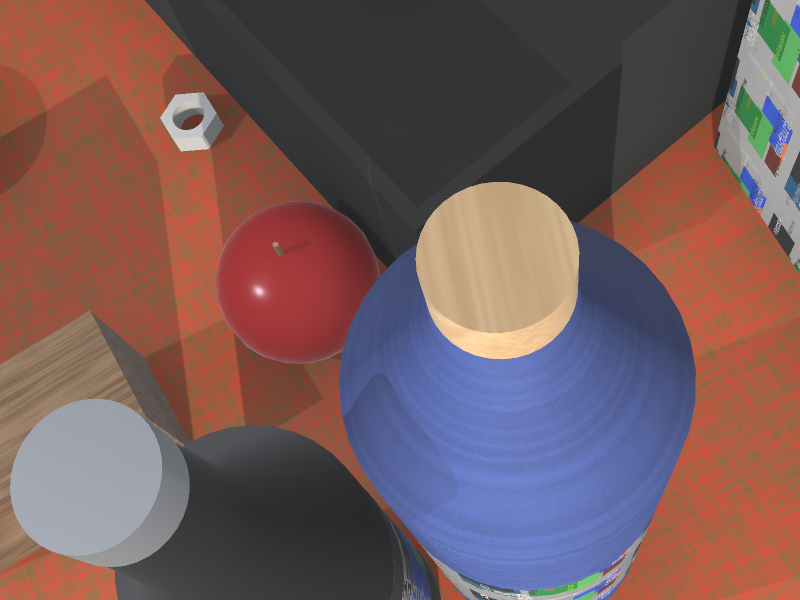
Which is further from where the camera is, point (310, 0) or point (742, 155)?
point (310, 0)

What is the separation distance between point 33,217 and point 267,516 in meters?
0.357

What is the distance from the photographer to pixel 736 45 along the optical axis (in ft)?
1.666

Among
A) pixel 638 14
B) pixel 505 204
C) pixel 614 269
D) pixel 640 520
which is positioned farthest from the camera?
pixel 638 14

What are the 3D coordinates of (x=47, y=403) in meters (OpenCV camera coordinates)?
(-0.147, 0.043, 0.475)

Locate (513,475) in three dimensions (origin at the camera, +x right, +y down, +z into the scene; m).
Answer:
(0.025, 0.038, 0.248)

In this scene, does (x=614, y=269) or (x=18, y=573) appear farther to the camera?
(x=18, y=573)

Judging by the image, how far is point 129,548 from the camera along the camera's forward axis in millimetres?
216

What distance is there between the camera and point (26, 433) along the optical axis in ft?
1.548

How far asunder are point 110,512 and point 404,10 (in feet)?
1.414

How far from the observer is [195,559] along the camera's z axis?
24.7 cm

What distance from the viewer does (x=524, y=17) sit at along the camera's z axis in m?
0.584

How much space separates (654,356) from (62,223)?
1.316 ft

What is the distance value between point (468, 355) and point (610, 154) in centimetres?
30.2

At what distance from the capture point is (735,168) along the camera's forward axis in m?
0.535

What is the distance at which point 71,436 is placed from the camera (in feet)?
0.718

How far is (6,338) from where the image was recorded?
0.564 metres
